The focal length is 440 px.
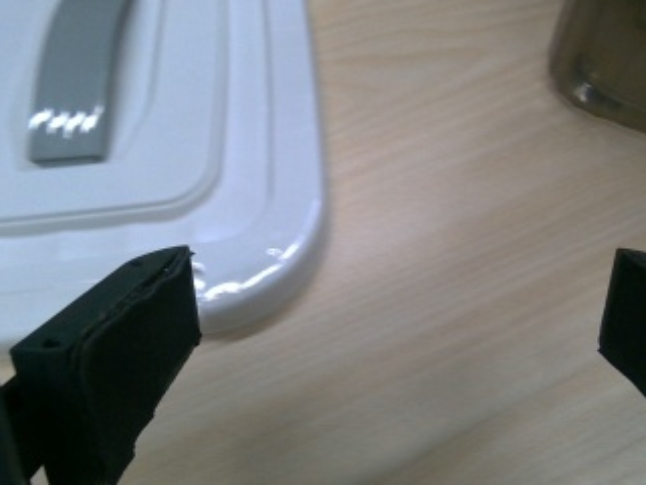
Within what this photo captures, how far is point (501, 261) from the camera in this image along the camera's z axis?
0.143 meters

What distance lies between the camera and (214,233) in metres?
0.153

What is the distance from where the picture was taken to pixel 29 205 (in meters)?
0.163

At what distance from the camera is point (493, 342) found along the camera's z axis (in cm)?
13.1

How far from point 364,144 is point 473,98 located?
53 millimetres

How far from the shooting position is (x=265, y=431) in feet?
0.403

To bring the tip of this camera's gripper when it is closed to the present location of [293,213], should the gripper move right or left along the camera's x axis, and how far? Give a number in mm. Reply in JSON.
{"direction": "left", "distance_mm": 29}

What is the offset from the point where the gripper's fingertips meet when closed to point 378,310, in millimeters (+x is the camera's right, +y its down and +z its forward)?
(-1, 14, 26)

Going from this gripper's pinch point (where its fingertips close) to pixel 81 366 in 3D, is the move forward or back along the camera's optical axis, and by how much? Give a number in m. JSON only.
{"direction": "back", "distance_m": 0.051}

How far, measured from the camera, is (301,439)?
12.1 centimetres

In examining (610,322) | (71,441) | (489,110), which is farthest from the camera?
(489,110)

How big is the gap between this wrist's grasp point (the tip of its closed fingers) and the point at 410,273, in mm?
32

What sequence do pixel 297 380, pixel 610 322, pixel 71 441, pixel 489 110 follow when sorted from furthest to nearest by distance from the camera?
pixel 489 110, pixel 297 380, pixel 610 322, pixel 71 441

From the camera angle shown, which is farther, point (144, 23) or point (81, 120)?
point (144, 23)

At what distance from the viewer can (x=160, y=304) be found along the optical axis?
0.255ft

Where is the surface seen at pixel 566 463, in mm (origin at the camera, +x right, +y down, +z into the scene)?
(66, 60, 113)

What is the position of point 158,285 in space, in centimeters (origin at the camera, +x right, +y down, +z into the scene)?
(-2.8, 0.7, 7.7)

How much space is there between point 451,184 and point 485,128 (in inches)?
1.29

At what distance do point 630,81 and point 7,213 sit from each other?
247 millimetres

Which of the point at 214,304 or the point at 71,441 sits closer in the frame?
the point at 71,441

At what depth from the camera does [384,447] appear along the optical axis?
0.388 ft

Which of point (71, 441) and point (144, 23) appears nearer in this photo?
point (71, 441)

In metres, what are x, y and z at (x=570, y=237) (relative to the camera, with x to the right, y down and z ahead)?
(0.087, -0.002, 0.146)

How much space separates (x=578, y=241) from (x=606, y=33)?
9.2 centimetres

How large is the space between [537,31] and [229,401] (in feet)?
0.677

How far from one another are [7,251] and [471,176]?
0.163m

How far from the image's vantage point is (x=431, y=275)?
0.467 feet
